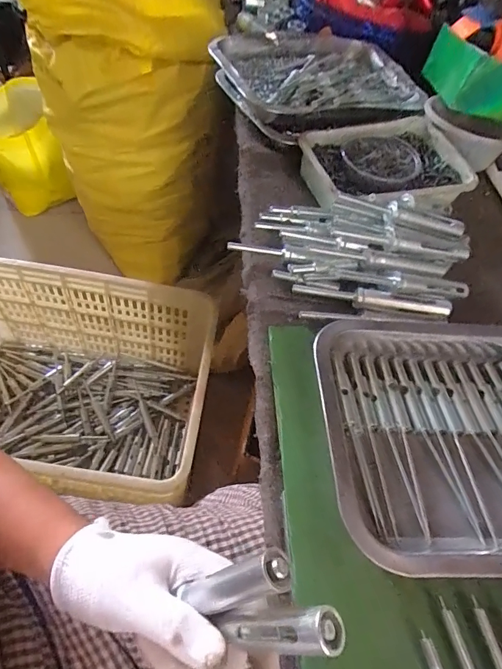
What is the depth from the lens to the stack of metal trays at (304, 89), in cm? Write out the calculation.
Opposite edges: (221, 89), (421, 89)
Actual size across the line of sight ≈ 26.2 cm
Size in pixels = 421 - 221 = 200 px
Focal length ≈ 420 px
Distance = focal length × actual size / size in pixels = 420 × 26.2 / 200 = 55.0 cm
